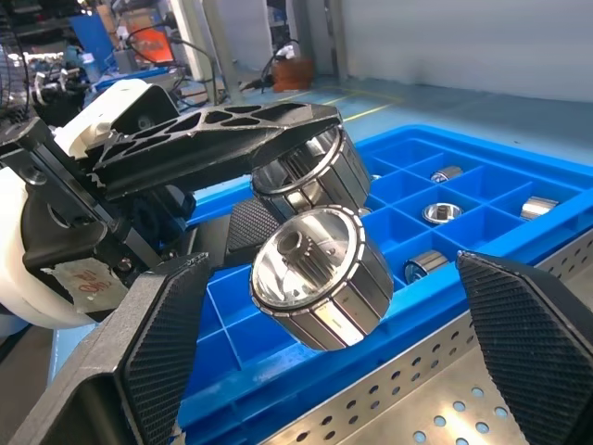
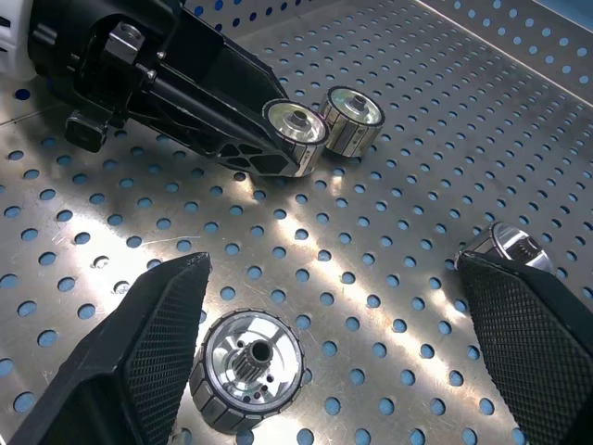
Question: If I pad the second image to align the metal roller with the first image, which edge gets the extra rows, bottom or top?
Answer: Top

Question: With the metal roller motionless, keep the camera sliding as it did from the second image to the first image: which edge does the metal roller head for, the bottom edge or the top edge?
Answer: The bottom edge

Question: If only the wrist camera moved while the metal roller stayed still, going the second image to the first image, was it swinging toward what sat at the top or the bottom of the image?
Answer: The top

